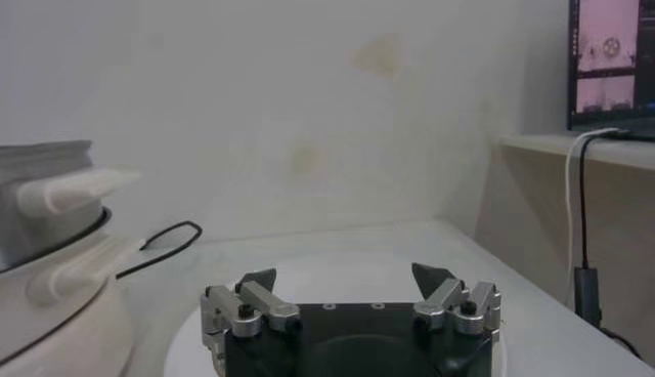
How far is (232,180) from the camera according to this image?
0.635m

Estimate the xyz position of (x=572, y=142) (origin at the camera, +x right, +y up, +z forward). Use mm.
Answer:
(373, 80, 514)

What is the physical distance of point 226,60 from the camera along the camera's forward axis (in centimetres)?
58.9

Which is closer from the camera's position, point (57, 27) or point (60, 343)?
point (60, 343)

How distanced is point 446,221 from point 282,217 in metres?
0.330

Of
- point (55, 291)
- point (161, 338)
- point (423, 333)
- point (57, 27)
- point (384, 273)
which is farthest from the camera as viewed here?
point (57, 27)

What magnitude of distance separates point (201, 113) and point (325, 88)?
23.0 cm

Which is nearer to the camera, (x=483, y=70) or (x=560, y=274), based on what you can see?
(x=483, y=70)

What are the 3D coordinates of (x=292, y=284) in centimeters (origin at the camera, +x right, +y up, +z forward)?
(-5.1, -11.9, 45.1)

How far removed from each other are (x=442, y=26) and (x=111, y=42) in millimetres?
585

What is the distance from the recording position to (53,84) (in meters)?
0.564

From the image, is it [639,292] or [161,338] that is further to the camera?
[639,292]

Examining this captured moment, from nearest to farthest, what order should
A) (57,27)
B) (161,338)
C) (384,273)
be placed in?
(161,338) → (384,273) → (57,27)

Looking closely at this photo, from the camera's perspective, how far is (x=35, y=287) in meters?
0.228

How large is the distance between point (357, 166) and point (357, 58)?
0.650ft

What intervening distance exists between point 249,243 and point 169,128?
0.252m

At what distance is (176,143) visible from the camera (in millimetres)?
609

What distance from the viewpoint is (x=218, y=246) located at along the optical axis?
0.630 metres

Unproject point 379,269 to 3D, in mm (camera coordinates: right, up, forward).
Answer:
(69, -106, 476)

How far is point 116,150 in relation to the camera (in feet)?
1.962

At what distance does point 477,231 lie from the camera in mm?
721

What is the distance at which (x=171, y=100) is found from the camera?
59.2 cm

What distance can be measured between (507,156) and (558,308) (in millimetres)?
396
